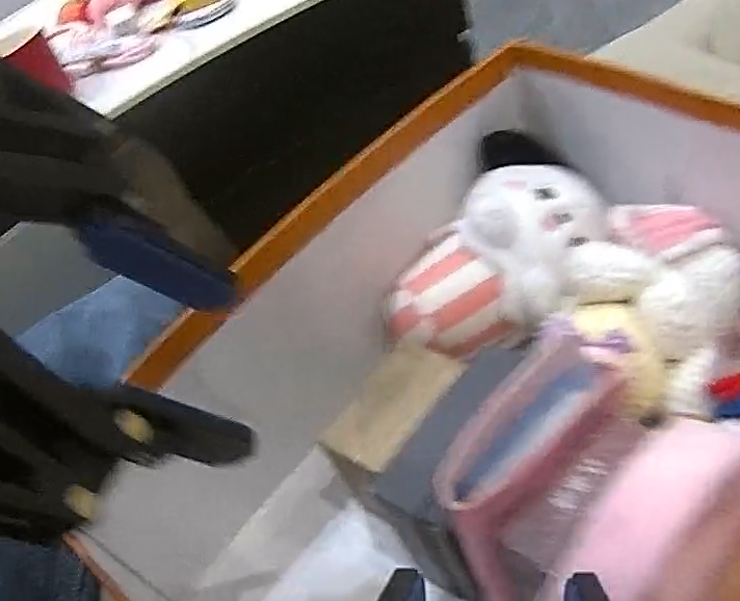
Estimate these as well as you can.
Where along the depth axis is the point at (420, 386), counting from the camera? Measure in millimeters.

about 303 millimeters

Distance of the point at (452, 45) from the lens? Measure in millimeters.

about 908 millimeters

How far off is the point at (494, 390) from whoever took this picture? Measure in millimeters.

about 247 millimeters

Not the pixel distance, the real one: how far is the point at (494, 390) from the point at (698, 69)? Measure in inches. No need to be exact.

about 16 inches

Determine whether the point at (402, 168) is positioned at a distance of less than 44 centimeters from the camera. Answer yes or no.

yes

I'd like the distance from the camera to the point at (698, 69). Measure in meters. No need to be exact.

about 0.53 meters

